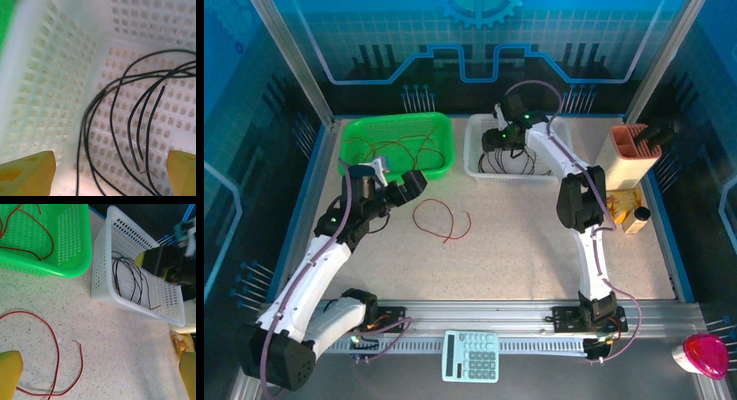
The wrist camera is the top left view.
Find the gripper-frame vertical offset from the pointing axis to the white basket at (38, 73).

Target offset 31 millimeters up.

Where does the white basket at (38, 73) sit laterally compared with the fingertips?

For the white basket at (38, 73): 63 millimeters left.

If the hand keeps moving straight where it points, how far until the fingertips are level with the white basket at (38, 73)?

Estimated 68 millimeters.

